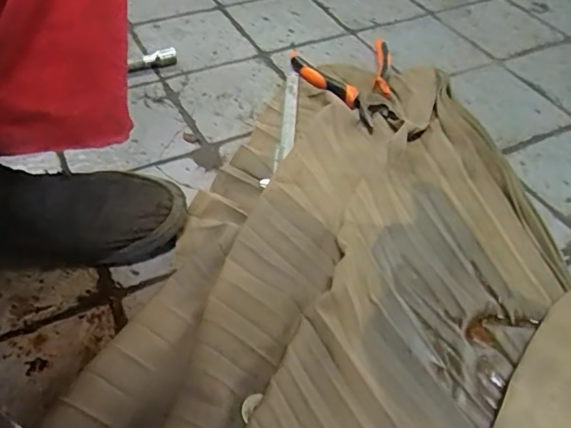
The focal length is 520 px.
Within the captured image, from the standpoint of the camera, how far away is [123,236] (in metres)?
0.46

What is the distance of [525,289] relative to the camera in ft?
1.58

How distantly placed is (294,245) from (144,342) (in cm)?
16.4

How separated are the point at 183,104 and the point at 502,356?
460 mm

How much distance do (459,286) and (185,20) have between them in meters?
0.58

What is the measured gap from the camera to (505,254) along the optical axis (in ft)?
1.67

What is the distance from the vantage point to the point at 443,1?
834 mm

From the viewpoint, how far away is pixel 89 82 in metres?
0.40

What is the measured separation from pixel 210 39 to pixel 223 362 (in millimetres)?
526

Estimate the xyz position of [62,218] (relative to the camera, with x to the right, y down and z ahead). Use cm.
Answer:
(-19.1, 0.4, 44.1)

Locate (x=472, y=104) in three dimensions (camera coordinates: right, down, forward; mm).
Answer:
(231, -136, 662)

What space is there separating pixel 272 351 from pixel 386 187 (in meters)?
0.23

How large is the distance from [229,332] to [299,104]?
33.8 cm

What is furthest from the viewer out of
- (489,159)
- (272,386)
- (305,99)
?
(305,99)

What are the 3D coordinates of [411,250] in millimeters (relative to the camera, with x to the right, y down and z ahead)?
(122, 35, 517)

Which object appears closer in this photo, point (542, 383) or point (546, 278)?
point (542, 383)

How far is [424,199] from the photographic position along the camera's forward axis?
1.852ft

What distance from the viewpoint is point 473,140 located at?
60.5 centimetres

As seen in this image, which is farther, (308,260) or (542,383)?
(308,260)

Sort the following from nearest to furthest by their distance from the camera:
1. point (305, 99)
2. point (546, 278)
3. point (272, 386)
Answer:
1. point (272, 386)
2. point (546, 278)
3. point (305, 99)

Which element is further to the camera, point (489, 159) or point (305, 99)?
point (305, 99)

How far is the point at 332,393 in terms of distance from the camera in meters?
0.41

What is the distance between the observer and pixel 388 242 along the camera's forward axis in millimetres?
520
